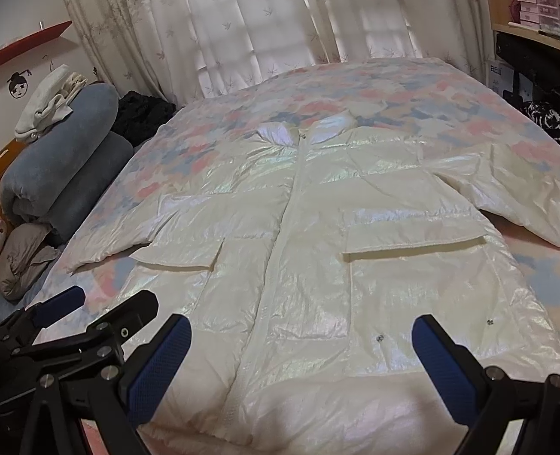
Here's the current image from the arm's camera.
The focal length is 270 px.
Now find how far the large shiny white puffer jacket at 344,245 is from the surface at 242,261. Tell me briefly. 5.4 inches or so.
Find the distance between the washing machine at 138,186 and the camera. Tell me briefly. There isn't a washing machine in this view.
In this picture, how far from the camera is the surface at 181,432? Tell me briefly. Its depth is about 7.0 inches.
